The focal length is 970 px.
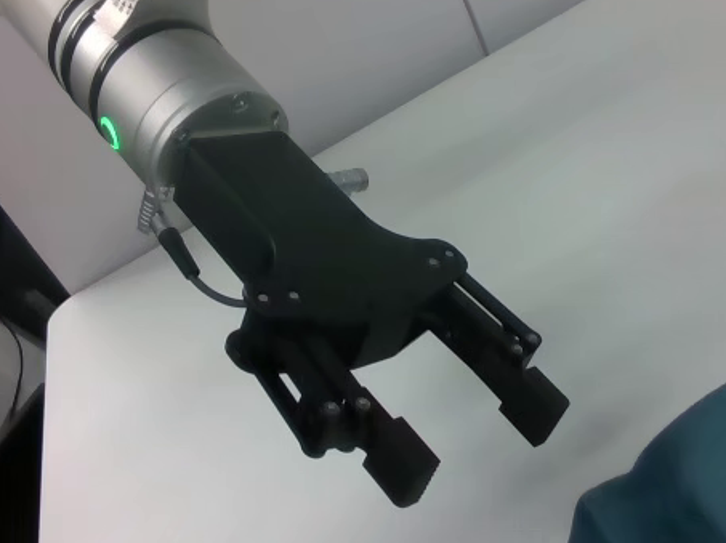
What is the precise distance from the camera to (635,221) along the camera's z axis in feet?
1.70

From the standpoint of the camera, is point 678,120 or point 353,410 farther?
point 678,120

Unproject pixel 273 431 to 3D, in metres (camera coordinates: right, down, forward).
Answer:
(-0.048, 0.086, 0.520)

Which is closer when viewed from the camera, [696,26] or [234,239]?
[234,239]

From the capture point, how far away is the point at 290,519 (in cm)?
45.7

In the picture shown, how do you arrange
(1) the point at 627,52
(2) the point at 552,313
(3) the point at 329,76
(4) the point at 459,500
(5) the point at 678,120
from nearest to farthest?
(4) the point at 459,500 → (2) the point at 552,313 → (5) the point at 678,120 → (1) the point at 627,52 → (3) the point at 329,76

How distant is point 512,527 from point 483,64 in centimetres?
48.9

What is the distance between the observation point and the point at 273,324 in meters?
0.30

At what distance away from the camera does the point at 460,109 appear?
2.438 feet

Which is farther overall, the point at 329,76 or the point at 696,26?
the point at 329,76

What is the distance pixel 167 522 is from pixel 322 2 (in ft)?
1.43

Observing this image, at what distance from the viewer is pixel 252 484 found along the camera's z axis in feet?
1.61

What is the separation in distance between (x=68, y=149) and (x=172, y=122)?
41.1 centimetres

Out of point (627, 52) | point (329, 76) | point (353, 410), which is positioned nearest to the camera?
point (353, 410)

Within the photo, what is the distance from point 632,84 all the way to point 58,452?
17.23 inches

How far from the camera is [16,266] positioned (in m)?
1.60

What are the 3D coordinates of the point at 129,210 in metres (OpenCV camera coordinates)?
(-0.182, -0.047, 0.771)

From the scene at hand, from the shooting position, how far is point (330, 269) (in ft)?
1.03

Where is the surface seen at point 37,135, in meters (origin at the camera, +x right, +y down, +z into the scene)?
(-0.234, -0.098, 0.718)

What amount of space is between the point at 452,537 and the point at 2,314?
4.487 feet

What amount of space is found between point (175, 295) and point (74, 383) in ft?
0.30

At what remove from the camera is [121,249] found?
2.569ft

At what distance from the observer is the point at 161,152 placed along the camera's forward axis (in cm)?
35.0
